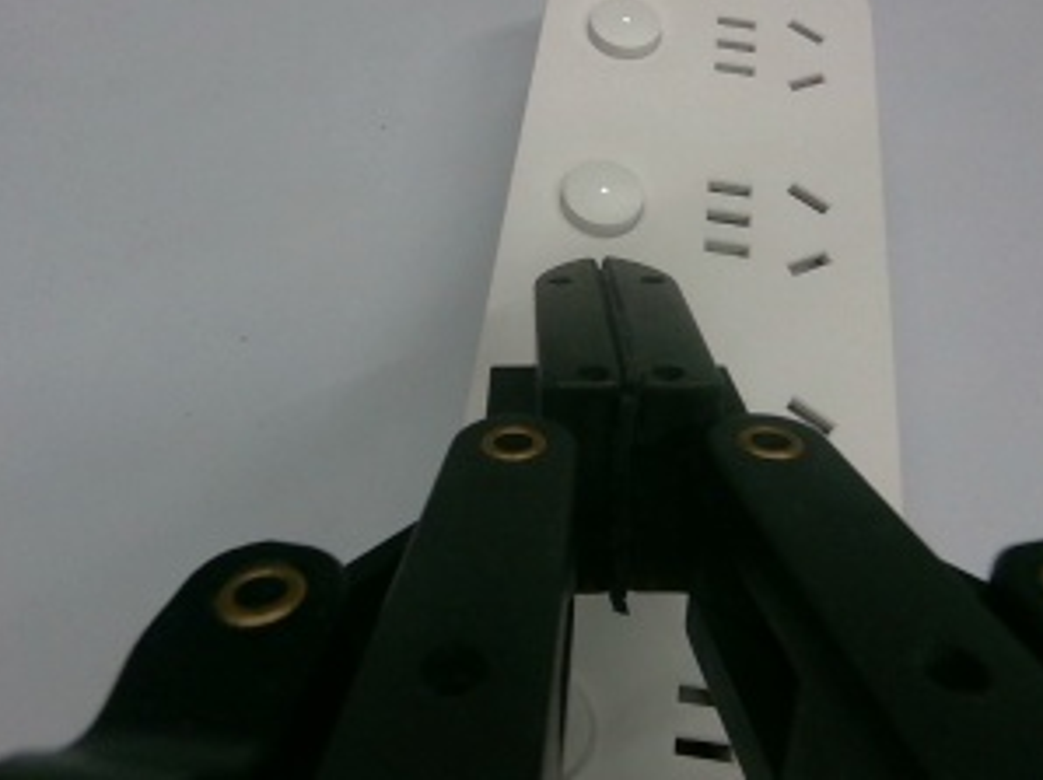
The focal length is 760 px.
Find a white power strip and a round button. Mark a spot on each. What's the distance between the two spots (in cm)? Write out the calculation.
White power strip: pixel (698, 159), depth ≈ 14.2 cm
Round button: pixel (624, 33), depth ≈ 15.2 cm
Gap in the image plane ≈ 3.1 cm
Depth gap = 15.2 − 14.2 = 1.0 cm
Straight-line distance = √(gap in the image plane² + depth gap²) = √(3.1² + 1.0²) = 3.3 cm
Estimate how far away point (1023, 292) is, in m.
0.169
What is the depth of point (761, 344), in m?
0.126
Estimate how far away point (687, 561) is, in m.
0.084
